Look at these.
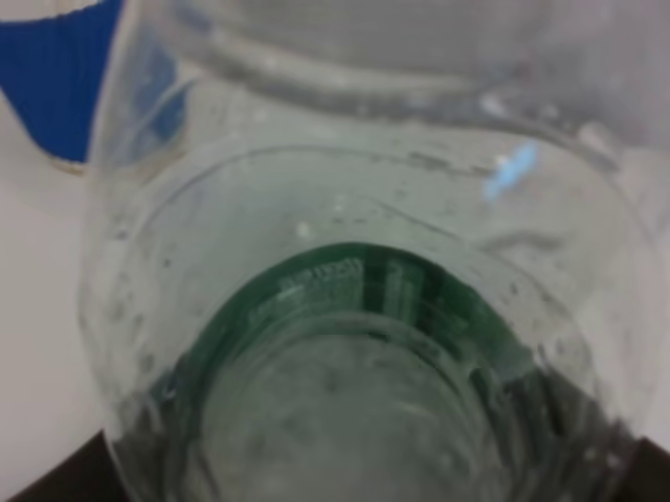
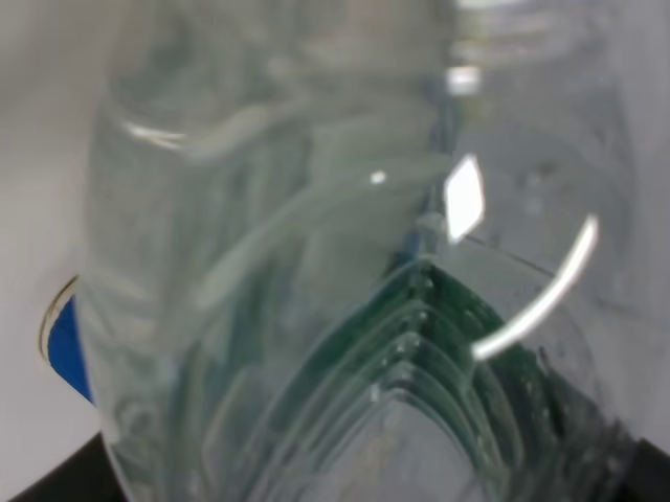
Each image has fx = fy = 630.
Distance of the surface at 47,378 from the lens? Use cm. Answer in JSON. {"value_cm": 30}
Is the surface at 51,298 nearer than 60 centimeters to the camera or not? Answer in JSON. {"value": true}
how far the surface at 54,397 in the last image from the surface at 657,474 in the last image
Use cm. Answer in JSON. {"value_cm": 29}
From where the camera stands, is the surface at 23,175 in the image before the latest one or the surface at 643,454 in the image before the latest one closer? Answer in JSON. {"value": "surface at 643,454 in the image before the latest one"}
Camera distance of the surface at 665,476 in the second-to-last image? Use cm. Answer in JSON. {"value_cm": 8}
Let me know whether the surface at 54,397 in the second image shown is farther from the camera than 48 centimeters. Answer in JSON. {"value": false}
